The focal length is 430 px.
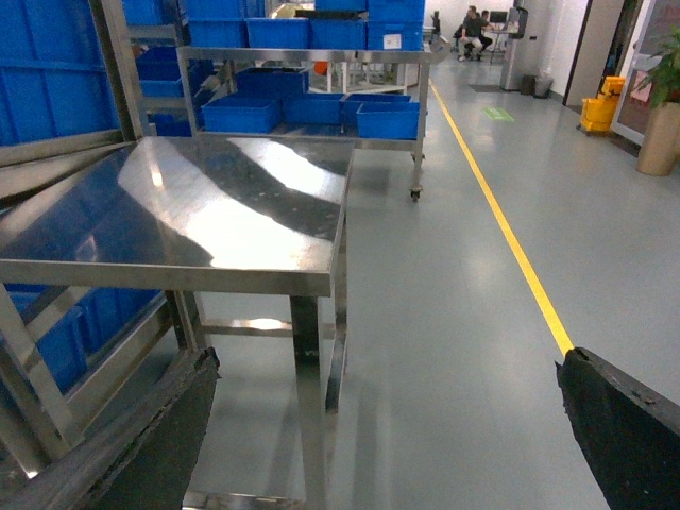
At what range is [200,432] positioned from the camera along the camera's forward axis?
92 mm

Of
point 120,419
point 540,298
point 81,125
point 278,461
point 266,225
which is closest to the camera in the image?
point 120,419

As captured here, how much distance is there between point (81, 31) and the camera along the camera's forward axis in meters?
0.951

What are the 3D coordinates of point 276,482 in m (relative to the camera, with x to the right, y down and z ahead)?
(-0.181, 0.570, 1.108)

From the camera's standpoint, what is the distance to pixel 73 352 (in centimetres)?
101.0

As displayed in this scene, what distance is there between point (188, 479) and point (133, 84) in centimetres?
115.2

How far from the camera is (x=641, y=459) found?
0.077m

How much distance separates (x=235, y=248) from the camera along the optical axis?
0.583 metres

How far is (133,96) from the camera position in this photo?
1.027 metres

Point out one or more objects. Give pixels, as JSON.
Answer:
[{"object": "grey floor", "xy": [446, 298]}]

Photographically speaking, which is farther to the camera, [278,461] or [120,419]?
[278,461]

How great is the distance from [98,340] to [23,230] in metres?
0.575

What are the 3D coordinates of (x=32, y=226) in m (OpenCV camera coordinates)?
(-0.478, -0.058, 0.647)

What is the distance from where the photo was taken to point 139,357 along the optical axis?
1.209 metres

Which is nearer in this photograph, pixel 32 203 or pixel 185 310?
pixel 32 203

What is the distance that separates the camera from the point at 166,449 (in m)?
0.077

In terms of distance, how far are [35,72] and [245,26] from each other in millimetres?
1875

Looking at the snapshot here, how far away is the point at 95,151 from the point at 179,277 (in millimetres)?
580
